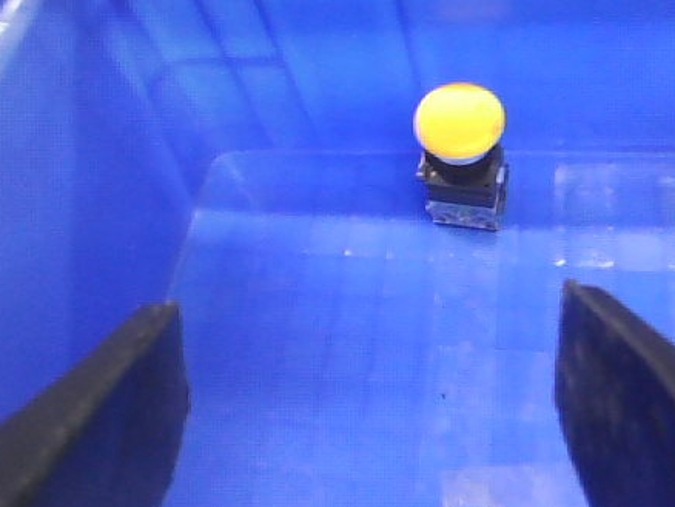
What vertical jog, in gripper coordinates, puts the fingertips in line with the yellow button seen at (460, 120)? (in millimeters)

35 mm down

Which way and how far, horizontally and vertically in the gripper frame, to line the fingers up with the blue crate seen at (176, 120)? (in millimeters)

99 mm left, 58 mm down

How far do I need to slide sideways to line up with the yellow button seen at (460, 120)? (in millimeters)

41 mm right

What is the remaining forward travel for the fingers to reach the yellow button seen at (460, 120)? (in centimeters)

about 21.1 cm

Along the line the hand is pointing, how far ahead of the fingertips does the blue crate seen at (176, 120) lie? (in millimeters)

about 279 mm

